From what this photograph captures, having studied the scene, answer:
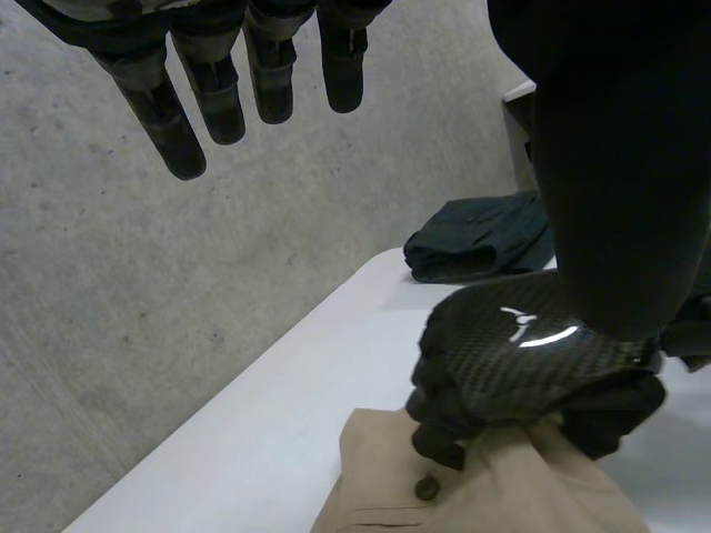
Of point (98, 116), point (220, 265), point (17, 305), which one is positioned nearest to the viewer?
point (17, 305)

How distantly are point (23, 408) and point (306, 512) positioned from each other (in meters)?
0.384

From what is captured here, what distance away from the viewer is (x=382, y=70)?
111.0 centimetres

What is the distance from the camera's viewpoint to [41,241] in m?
0.547

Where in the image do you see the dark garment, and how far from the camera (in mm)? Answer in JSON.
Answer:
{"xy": [478, 239], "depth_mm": 603}

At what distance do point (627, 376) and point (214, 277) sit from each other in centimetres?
62.3

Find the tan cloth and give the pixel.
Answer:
[488, 495]

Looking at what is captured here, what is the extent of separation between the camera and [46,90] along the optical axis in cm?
56.9

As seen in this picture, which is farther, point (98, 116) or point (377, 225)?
point (377, 225)

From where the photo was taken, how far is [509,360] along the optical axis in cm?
22.1

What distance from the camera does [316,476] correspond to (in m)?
0.408

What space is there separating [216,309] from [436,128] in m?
0.869

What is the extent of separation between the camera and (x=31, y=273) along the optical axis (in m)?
0.536

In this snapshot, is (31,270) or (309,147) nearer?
(31,270)

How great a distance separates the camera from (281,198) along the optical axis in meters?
0.832

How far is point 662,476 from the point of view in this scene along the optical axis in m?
0.272

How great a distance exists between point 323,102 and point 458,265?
1.702 ft

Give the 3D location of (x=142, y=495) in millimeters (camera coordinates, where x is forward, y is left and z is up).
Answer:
(516, 255, -270)

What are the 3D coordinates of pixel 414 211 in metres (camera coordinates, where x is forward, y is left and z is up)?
(1.145, -0.153, 0.154)
